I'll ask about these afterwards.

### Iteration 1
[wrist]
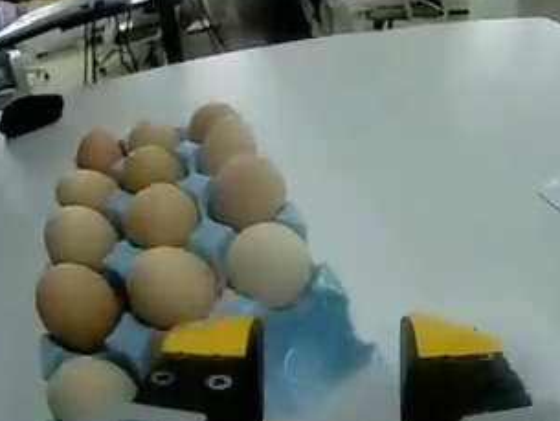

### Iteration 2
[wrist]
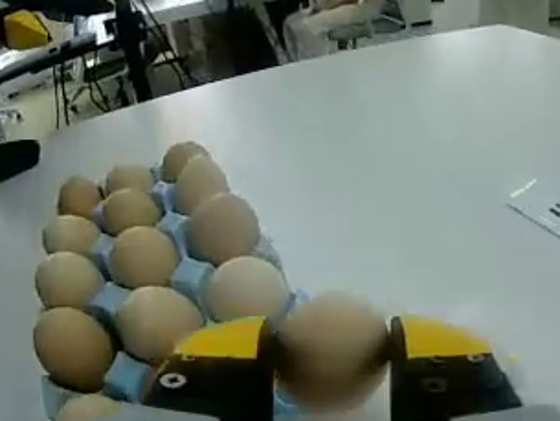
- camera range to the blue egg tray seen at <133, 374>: 0.155 metres
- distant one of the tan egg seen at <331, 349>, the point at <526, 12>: the point at <526, 12>
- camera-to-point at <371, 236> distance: 0.262 metres
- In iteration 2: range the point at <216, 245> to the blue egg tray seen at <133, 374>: 0.083 metres
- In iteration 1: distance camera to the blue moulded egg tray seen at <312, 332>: 0.161 metres
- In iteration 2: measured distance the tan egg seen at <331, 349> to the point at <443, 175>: 0.247 metres
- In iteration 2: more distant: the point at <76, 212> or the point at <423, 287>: the point at <76, 212>
